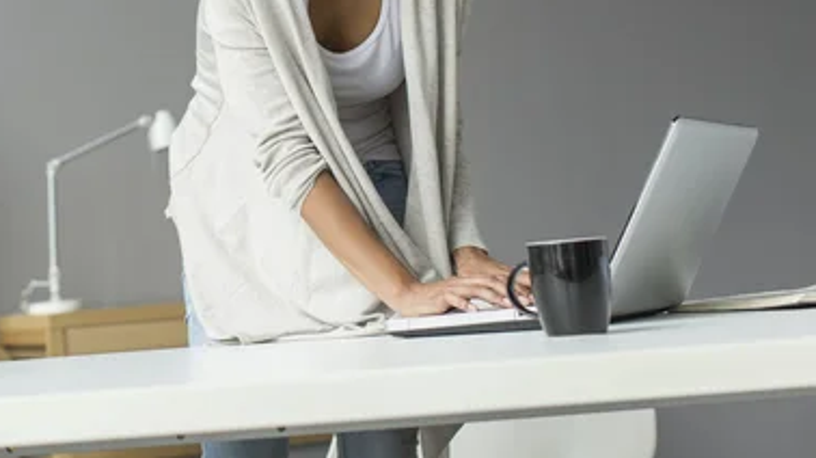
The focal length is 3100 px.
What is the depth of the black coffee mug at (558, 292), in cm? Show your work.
Opposite edges: (505, 285), (610, 285)
Real size ≈ 12.8 cm
Apparent size = 610 - 505 = 105 px
Depth = focal length · real size / apparent size = 3100 · 12.8 / 105 = 377.9 cm
